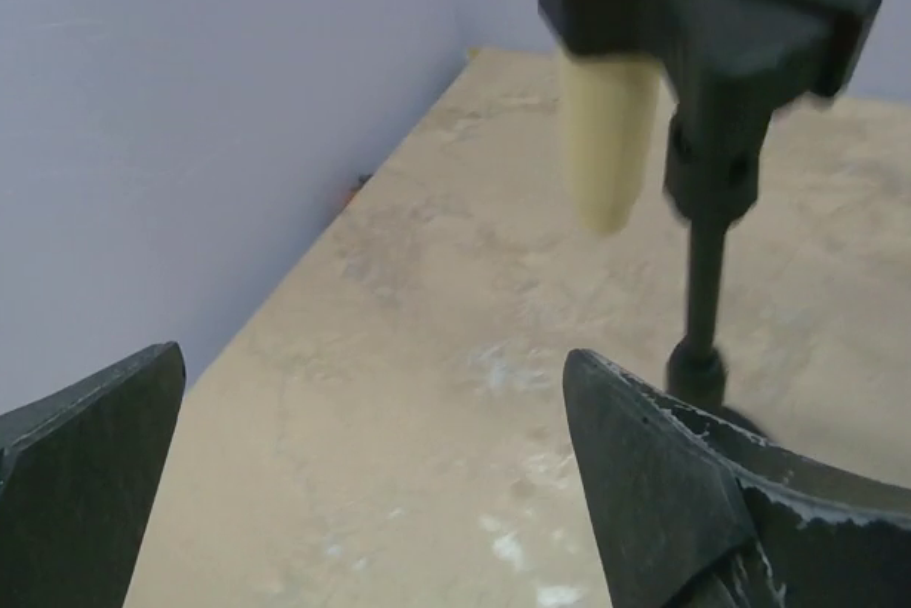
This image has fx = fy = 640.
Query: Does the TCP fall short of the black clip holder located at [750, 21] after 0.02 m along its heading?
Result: yep
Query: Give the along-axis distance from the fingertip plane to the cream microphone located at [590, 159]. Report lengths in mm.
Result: 92
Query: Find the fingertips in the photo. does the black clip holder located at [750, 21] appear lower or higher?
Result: higher
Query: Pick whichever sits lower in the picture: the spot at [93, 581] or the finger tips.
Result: the spot at [93, 581]
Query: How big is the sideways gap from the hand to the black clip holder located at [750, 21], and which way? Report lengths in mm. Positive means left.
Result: -80
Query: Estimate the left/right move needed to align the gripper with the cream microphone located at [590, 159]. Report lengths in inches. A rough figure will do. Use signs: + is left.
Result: -3
